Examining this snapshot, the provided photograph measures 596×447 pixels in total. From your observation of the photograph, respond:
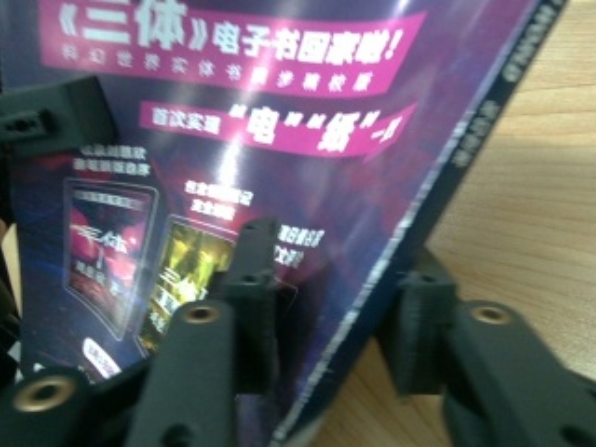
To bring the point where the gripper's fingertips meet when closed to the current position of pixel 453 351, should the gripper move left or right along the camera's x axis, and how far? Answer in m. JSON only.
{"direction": "right", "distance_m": 0.019}

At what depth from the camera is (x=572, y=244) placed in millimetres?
129

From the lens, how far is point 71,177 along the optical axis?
163 millimetres

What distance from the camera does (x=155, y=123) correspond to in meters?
0.15

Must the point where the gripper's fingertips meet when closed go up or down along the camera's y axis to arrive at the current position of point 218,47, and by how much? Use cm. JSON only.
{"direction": "up", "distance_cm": 6.5}

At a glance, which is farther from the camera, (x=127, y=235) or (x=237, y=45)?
(x=127, y=235)

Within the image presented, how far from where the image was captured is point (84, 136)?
145 mm

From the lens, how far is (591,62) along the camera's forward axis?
0.525 ft

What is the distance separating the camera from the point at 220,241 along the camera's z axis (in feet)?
0.48

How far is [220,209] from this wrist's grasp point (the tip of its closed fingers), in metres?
0.05

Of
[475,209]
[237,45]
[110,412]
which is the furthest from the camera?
[475,209]

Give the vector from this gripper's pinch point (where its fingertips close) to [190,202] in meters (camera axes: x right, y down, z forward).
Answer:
(-0.046, -0.014, 0.037)

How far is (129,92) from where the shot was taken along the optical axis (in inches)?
5.79

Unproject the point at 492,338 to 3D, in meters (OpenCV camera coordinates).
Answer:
(0.030, 0.018, 0.064)

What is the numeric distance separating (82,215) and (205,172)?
62 mm

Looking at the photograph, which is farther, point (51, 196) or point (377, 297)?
point (51, 196)

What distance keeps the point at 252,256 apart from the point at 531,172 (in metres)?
0.12

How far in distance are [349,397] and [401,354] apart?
0.08m

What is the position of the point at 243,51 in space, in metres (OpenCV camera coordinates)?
(-0.018, -0.057, 0.133)

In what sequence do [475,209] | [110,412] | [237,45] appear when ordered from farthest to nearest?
[475,209] → [237,45] → [110,412]

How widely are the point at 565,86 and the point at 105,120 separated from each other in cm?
17.8

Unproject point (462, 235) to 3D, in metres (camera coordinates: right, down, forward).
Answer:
(0.061, 0.004, 0.151)

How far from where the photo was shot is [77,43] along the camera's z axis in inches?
5.76

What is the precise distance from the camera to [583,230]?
129mm

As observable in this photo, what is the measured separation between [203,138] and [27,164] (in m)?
0.08

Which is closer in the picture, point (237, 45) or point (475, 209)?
point (237, 45)

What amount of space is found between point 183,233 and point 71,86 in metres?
0.06
